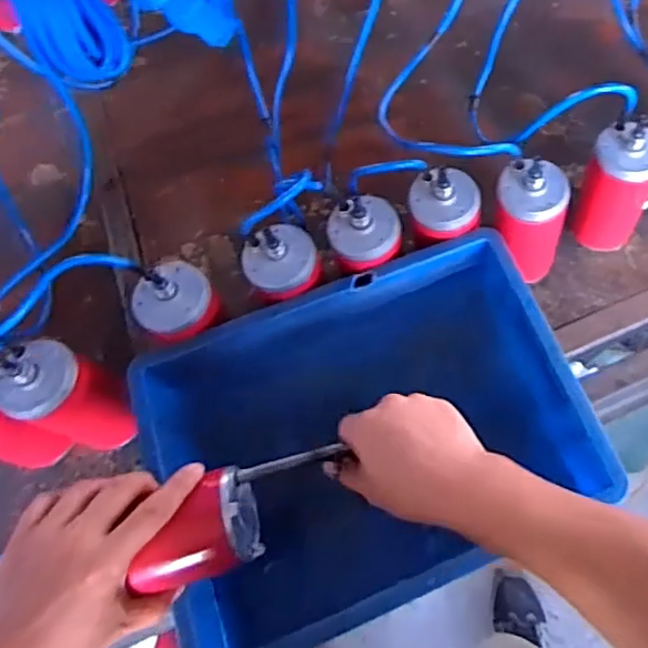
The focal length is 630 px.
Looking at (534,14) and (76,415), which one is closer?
(76,415)

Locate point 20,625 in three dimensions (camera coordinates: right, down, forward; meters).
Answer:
(-0.194, 0.194, 0.482)

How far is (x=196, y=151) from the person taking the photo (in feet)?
3.600

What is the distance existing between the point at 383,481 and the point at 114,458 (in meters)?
0.396

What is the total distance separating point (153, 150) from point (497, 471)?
803mm

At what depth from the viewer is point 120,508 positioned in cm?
52.6

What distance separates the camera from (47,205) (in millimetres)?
966

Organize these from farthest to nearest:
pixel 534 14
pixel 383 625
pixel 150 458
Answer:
pixel 383 625, pixel 534 14, pixel 150 458

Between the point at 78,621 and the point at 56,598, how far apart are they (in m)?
0.022

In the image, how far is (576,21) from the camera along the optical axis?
0.877 m

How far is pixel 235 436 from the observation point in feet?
2.328

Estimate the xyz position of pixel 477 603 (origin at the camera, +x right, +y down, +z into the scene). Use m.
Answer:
(0.323, 0.559, 1.333)

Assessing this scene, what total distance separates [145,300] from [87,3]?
270mm

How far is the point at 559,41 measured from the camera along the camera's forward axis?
89.5 cm

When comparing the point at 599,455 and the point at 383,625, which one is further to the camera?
the point at 383,625

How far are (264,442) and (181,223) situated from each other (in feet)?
1.095

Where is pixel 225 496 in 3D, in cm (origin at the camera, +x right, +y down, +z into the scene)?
(-7.0, 12.9, 52.5)

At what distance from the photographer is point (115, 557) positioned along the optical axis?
50.5 centimetres

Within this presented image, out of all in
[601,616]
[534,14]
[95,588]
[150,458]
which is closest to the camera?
[601,616]

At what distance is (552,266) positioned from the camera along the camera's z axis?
2.476 feet

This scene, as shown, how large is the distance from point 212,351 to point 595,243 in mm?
474

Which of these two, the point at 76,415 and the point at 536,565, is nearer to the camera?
the point at 536,565

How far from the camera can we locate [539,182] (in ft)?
2.031
